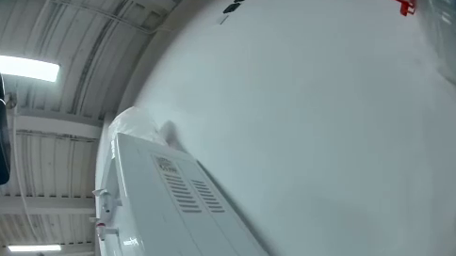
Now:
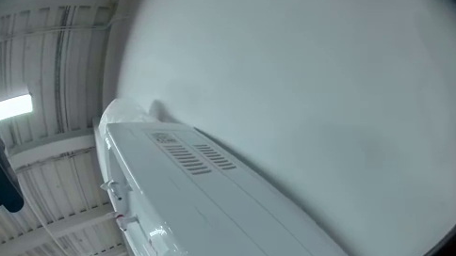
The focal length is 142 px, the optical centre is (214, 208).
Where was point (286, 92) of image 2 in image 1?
[288, 156]
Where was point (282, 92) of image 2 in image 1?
[284, 155]
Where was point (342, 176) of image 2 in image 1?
[318, 243]
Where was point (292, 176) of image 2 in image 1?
[273, 232]
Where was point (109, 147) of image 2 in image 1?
[113, 157]
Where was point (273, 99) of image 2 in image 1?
[275, 159]
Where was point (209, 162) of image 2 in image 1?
[201, 201]
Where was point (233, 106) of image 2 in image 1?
[237, 154]
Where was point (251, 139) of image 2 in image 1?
[245, 189]
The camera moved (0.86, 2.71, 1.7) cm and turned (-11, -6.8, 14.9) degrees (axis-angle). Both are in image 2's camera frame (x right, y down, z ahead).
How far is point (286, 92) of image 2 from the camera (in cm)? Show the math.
In image 1: (288, 156)
Lens distortion: too large to triangulate
Estimated depth ≈ 24.3 cm
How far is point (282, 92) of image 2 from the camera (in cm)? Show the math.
In image 1: (284, 155)
Lens distortion: too large to triangulate
Estimated depth ≈ 25.0 cm
